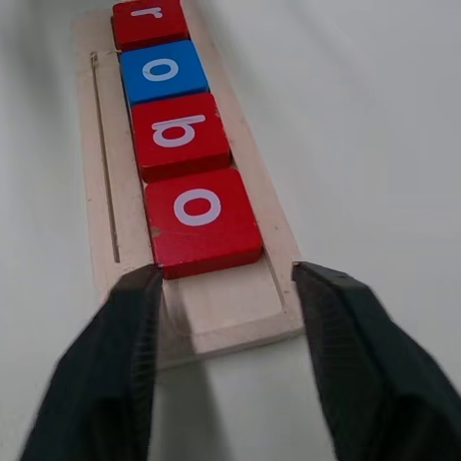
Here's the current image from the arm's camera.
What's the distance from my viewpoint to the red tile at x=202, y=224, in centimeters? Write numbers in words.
twelve centimetres
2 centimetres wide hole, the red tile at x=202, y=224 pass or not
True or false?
false
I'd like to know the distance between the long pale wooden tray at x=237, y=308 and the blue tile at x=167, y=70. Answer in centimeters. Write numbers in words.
ten centimetres
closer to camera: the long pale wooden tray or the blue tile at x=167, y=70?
the long pale wooden tray
